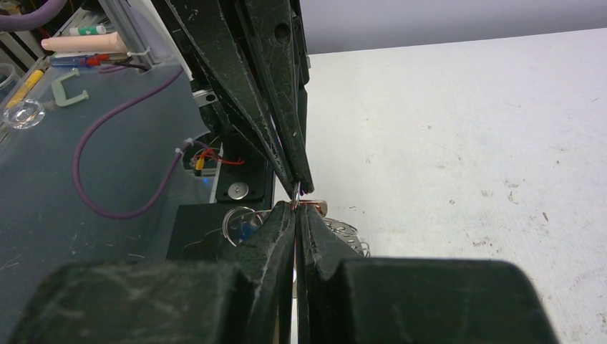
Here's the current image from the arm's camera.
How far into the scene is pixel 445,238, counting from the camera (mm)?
381
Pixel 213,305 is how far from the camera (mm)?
34
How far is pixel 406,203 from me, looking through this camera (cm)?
41.4
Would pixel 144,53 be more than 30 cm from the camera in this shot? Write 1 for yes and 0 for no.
1
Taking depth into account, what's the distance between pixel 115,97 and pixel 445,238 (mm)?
646
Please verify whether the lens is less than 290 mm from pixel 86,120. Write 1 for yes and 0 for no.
0
